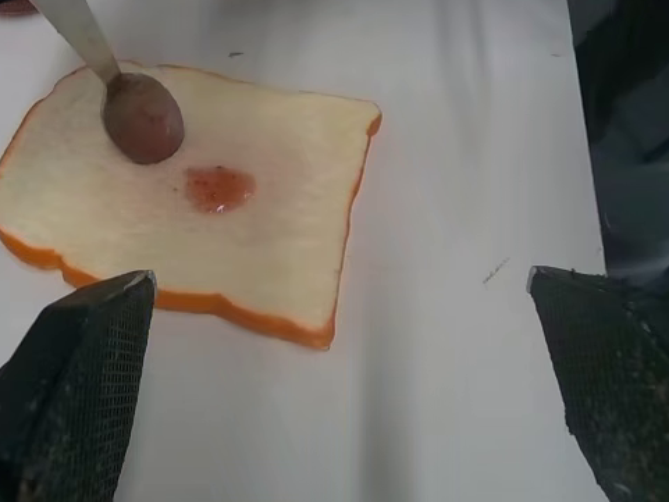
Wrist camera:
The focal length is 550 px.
Question: the depth at pixel (639, 445)? Say it as you would aloud.
Answer: seven centimetres

Question: Report the depth value at pixel (148, 209). Say it as you would aloud.
Answer: nineteen centimetres

Question: Pixel (39, 341): less than 10 centimetres from camera? Yes or no?
Answer: yes

